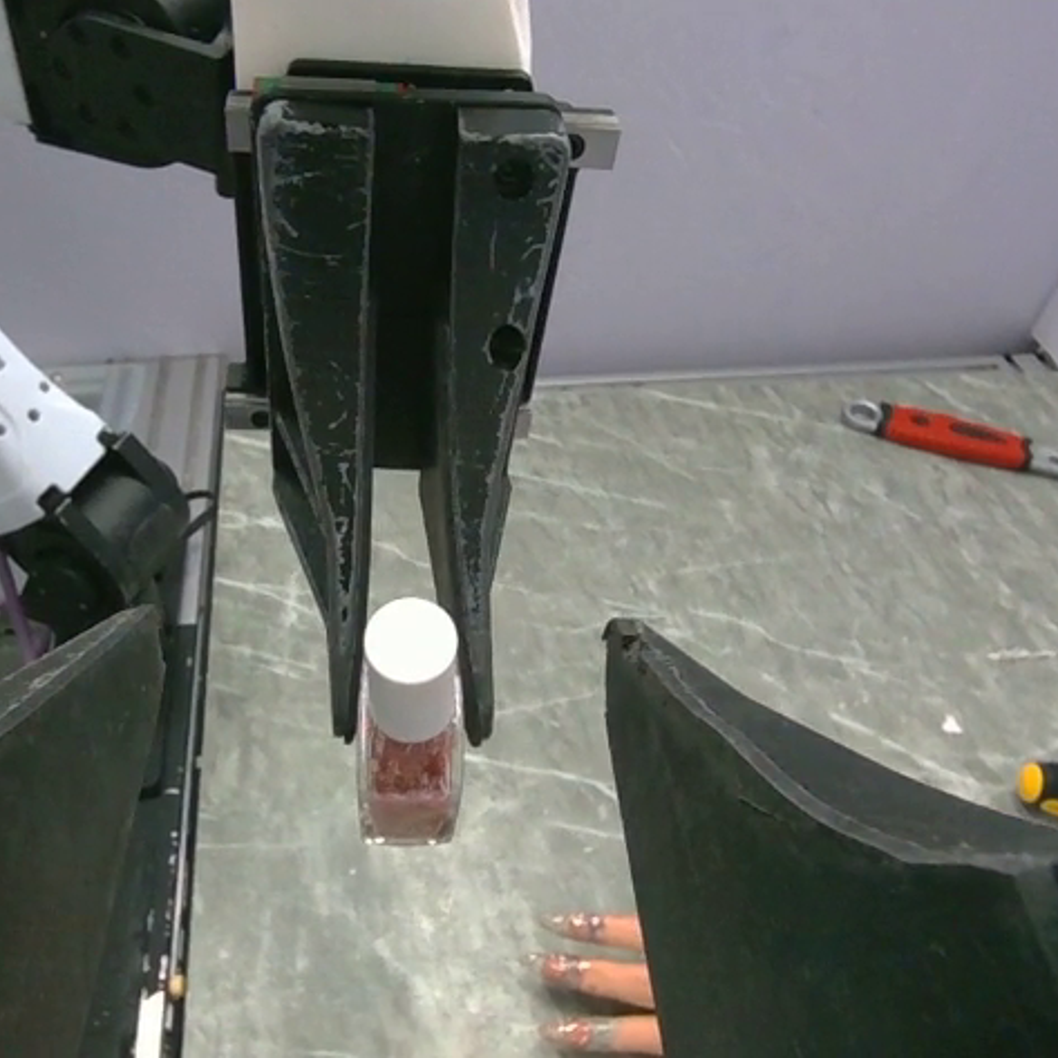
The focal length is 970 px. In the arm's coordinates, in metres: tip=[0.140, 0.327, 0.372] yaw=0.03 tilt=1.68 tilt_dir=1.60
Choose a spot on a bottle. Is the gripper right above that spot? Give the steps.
Bottle: at (408, 694)
Spot straight below the gripper: (379, 695)
Offset right in the image: about 0.005 m
Offset up in the image: about 0.003 m
Image right, in the arm's axes = (cos(yaw), sin(yaw)) = (cos(0.03), sin(0.03)) = (1.000, 0.030)
Image up, in the arm's axes = (-sin(yaw), cos(yaw)) = (-0.030, 1.000)
Move = offset right * image right + offset up * image up = 0.005 * (1.000, 0.030) + 0.003 * (-0.030, 1.000) = (0.005, 0.003) m
Target = tip + move = (0.140, 0.327) + (0.005, 0.003) = (0.145, 0.330) m
Distance to move = sqrt(0.005^2 + 0.003^2) = 0.006 m
Lined up (within 0.02 m)? 0.006 < 0.02, so yes
